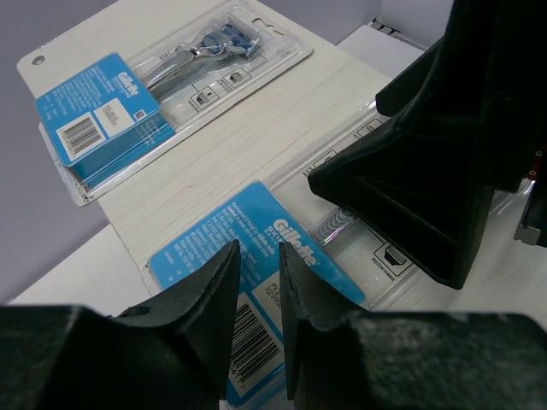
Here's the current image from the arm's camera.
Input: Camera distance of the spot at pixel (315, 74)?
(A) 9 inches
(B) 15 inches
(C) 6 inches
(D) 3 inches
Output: (A) 9 inches
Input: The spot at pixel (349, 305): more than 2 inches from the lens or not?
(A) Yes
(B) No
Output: (A) Yes
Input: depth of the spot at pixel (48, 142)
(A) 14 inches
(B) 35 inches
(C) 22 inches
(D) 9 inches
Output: (D) 9 inches
